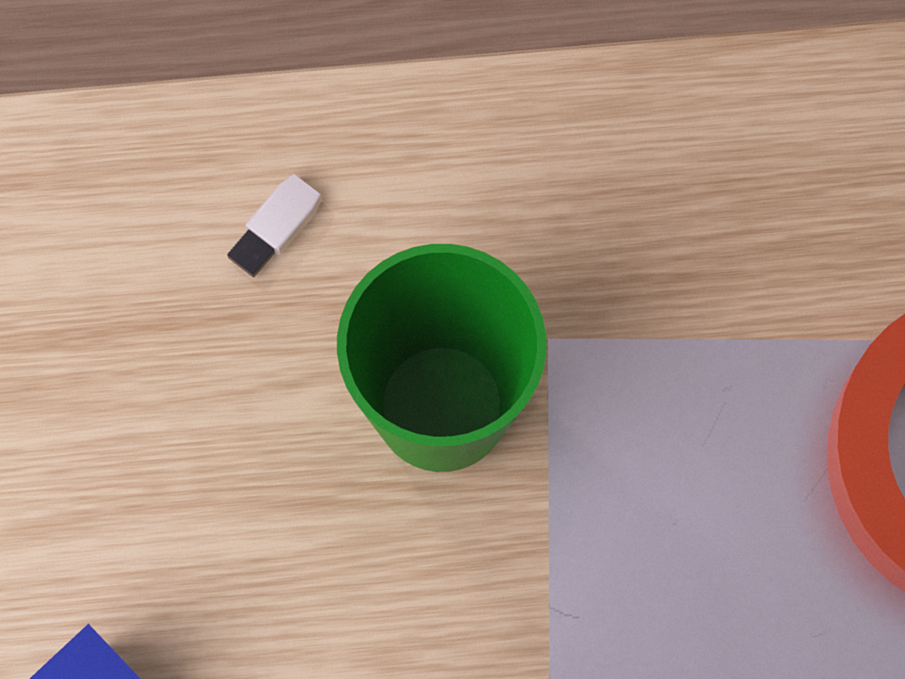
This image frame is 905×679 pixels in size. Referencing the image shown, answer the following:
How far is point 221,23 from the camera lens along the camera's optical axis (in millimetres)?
1810

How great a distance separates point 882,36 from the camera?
2.942 feet

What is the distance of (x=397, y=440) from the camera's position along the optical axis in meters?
0.79

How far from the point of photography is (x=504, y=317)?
0.81 meters

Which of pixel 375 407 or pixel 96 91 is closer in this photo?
pixel 375 407

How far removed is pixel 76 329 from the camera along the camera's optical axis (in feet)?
2.84

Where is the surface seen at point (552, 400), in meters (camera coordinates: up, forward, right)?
(-0.021, 0.860, 0.035)

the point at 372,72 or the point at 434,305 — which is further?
the point at 372,72

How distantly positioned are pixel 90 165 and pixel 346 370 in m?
0.16

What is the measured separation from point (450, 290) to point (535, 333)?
4.5 centimetres

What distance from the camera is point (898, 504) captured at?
0.83 m

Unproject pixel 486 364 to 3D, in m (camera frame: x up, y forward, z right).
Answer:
(-0.009, 0.857, 0.012)

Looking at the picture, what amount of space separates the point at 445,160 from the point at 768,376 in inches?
5.41

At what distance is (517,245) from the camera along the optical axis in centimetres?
87.6

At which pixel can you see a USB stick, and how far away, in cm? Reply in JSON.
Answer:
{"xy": [275, 224], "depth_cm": 86.9}

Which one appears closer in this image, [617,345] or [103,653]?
[103,653]

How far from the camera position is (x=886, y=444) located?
832mm

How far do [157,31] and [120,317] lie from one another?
97.0 centimetres
